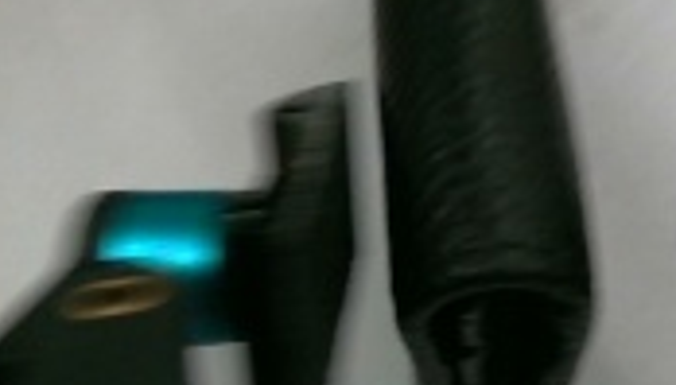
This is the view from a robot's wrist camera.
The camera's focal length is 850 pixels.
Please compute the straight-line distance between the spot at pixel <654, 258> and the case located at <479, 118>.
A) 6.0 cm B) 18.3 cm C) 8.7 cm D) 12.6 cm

C

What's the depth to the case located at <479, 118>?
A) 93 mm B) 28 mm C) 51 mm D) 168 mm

A

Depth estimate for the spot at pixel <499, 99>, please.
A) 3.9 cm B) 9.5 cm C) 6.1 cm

B

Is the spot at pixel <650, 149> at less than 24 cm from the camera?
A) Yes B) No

A

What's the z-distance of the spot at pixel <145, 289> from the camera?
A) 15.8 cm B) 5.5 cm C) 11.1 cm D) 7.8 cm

D

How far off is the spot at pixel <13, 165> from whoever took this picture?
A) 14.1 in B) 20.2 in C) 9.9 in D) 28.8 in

C

